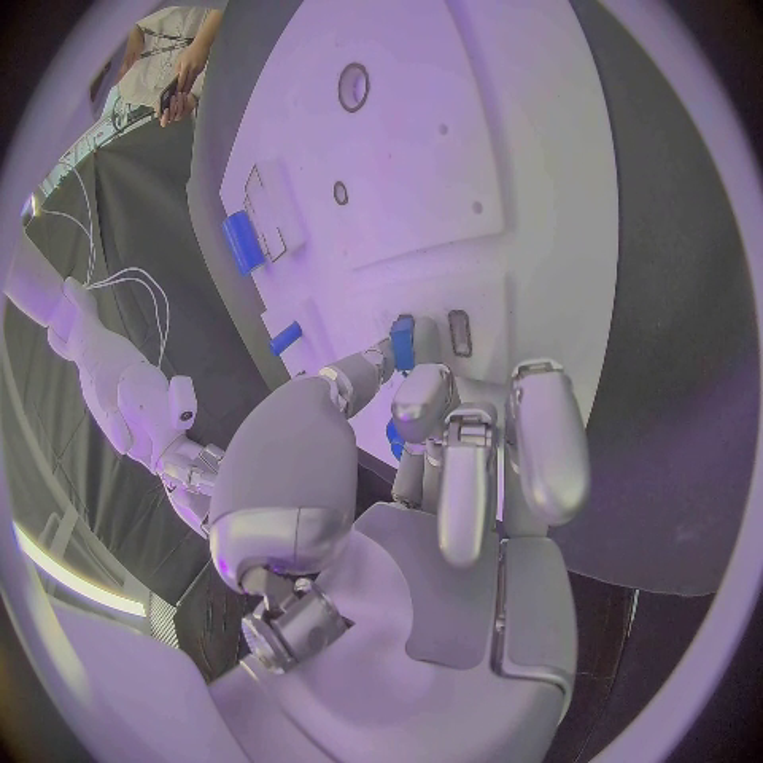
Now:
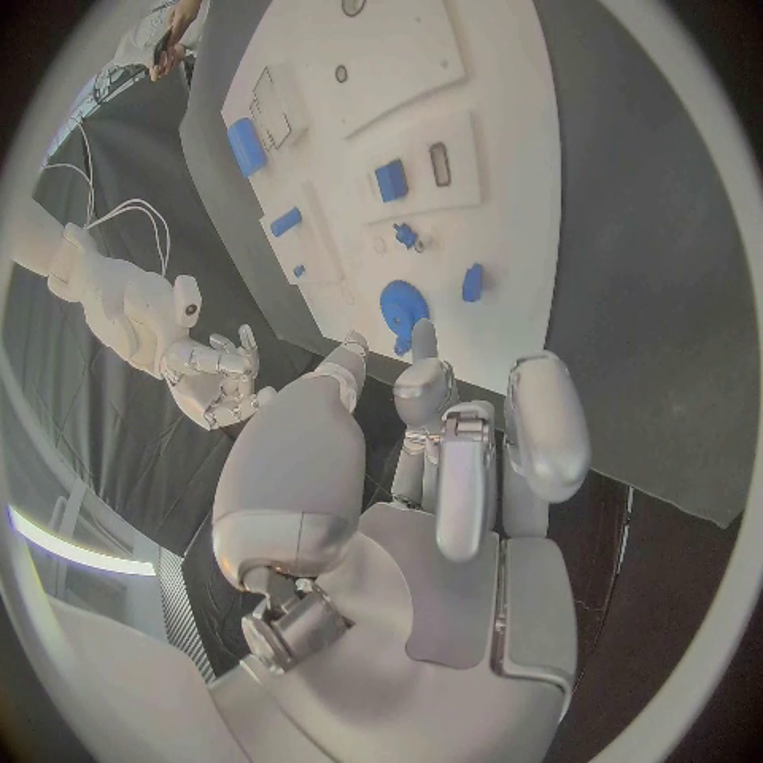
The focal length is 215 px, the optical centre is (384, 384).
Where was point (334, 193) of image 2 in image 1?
[337, 320]
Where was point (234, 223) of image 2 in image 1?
[238, 302]
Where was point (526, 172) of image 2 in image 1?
[561, 353]
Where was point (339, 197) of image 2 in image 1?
[343, 327]
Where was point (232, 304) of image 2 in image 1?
[238, 365]
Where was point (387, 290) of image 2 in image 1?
[394, 425]
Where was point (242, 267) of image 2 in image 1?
[246, 342]
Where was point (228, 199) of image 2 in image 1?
[231, 279]
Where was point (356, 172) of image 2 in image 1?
[361, 310]
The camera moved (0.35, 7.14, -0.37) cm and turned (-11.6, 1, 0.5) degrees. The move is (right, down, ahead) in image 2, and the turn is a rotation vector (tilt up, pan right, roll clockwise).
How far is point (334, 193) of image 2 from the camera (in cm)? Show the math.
Same point in image 1: (337, 320)
Lens distortion: too large to triangulate
Estimated depth ≈ 18.5 cm
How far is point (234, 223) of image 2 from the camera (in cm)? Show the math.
Same point in image 1: (238, 302)
Lens distortion: too large to triangulate
Estimated depth ≈ 37.2 cm
